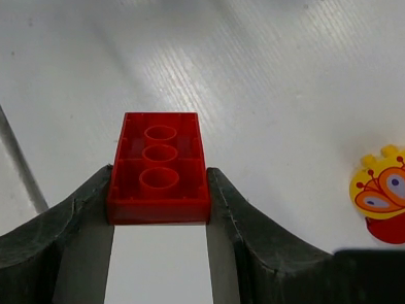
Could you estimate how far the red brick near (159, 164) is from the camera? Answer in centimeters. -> approximately 14 cm
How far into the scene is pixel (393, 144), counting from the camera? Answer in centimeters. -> approximately 32 cm
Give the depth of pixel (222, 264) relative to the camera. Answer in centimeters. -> approximately 9 cm
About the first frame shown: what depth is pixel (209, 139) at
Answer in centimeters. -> approximately 36 cm
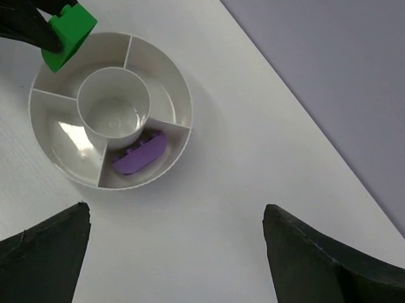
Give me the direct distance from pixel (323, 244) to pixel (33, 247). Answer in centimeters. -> approximately 8 cm
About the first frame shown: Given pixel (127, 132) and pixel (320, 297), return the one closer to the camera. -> pixel (320, 297)
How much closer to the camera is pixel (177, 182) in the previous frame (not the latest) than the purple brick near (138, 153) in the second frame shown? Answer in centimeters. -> 22 cm
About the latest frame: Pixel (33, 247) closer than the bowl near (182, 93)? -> yep
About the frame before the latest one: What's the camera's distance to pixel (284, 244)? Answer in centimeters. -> approximately 8 cm
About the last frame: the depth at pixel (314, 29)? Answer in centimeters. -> approximately 38 cm
